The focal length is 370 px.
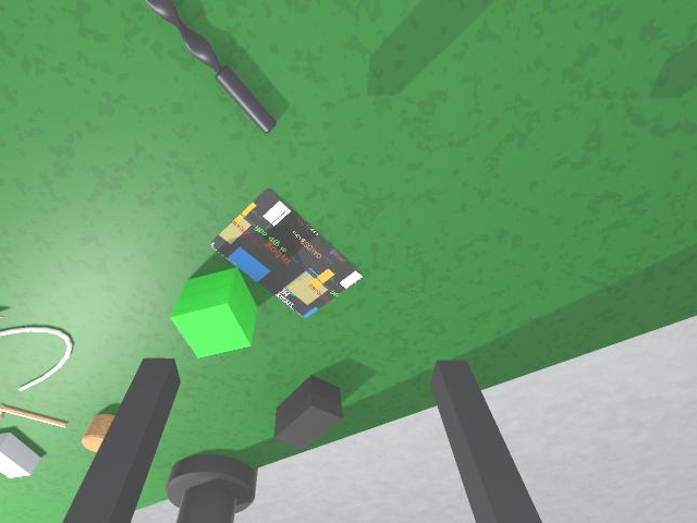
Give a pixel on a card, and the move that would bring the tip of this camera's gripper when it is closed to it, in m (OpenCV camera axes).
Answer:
[285,255], offset (-0.022, -0.049, 0.076)

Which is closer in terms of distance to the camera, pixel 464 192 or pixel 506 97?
pixel 506 97

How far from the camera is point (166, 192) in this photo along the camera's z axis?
20.0cm

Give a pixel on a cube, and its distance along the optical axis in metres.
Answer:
(216,313), 0.206 metres

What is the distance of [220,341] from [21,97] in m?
0.162

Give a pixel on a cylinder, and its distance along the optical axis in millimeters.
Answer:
(97, 432), 289 millimeters

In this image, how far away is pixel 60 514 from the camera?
1.315 feet

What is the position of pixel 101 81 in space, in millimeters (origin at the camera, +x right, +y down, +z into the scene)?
(-119, -86, 166)

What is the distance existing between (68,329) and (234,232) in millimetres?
153

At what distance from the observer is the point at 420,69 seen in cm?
18.0

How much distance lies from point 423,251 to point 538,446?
67.86 inches

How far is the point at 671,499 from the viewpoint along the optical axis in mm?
1966

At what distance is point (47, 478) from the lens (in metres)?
0.356

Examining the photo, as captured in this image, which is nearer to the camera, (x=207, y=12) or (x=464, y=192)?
(x=207, y=12)

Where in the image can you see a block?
(308,413)

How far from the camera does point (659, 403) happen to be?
148.8 cm

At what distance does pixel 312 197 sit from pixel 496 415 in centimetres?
150.5

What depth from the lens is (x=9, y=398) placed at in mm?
283

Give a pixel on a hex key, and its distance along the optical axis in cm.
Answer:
(28, 415), 29.3 cm

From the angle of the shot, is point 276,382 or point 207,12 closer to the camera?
point 207,12

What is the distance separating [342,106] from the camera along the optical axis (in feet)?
0.608

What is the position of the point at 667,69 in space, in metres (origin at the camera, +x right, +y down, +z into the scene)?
(0.151, -0.092, 0.193)
